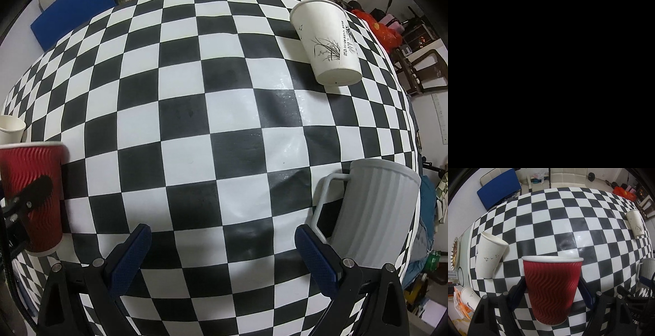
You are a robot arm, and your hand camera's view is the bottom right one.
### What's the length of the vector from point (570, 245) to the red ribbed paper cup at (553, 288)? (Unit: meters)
0.111

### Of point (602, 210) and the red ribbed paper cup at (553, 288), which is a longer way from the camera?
point (602, 210)

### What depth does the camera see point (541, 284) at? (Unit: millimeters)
79

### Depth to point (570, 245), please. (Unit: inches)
6.5

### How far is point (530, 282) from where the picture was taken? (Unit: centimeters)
8.5

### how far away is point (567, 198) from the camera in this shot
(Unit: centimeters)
18.7

